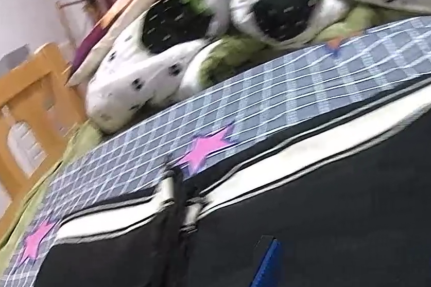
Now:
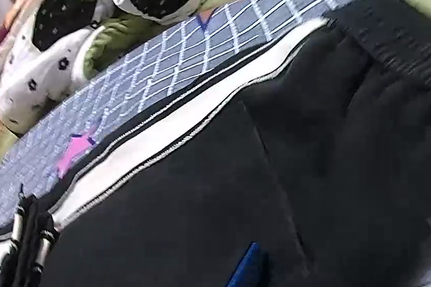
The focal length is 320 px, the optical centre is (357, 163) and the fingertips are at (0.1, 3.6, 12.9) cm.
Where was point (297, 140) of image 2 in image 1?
out of view
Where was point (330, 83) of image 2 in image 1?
out of view
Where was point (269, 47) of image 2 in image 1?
out of view
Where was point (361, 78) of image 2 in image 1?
out of view
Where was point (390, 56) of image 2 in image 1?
out of view
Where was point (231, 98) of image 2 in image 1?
[424, 112]
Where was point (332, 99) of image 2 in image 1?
out of view
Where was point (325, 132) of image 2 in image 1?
out of view
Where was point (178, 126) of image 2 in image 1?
[365, 130]
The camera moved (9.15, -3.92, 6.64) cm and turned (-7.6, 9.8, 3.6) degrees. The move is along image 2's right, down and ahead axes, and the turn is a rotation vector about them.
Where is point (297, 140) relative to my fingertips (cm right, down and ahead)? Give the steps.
Match in image 1: out of view, so can't triangulate
Depth by eye ≈ 16.1 cm
Right of the camera = (x − centre x) × depth ÷ focal length = (297 − 357) × 16.1 ÷ 320 = -3.0 cm
Down from the camera = (y − centre y) × depth ÷ focal length = (140 − 163) × 16.1 ÷ 320 = -1.2 cm
From the fingertips = (right, down, depth) − fingertips = (-3.0, -1.2, 16.1) − (0.1, 3.6, 12.9) = (-3.1, -4.8, 3.2) cm
If I closed now, would that point be between the fingertips? no
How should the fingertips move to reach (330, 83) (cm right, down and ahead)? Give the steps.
Match in image 1: out of view, so can't triangulate
Depth by eye ≈ 16.7 cm
Right of the camera = (x − centre x) × depth ÷ focal length = (330 − 357) × 16.7 ÷ 320 = -1.4 cm
Down from the camera = (y − centre y) × depth ÷ focal length = (83 − 163) × 16.7 ÷ 320 = -4.2 cm
From the fingertips = (right, down, depth) − fingertips = (-1.4, -4.2, 16.7) − (0.1, 3.6, 12.9) = (-1.5, -7.8, 3.8) cm
If I closed now, would that point be between the fingertips? no
